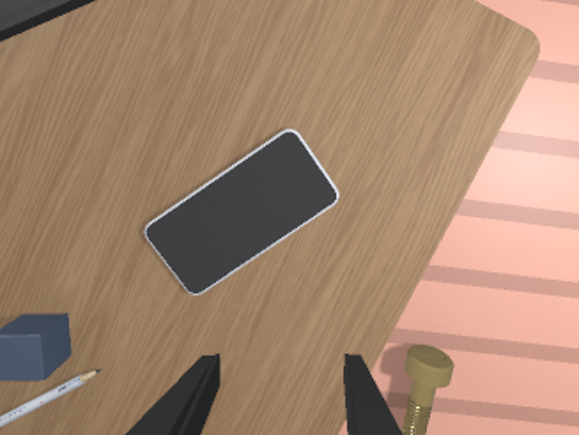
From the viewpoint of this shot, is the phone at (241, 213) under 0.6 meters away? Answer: yes
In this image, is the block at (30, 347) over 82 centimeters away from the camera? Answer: no
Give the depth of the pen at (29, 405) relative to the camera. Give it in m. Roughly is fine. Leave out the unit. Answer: 0.39
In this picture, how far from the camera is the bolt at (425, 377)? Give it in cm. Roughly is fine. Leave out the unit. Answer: 33
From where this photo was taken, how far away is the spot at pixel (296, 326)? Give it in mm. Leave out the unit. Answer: 365
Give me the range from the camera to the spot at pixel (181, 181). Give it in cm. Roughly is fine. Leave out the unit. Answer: 34
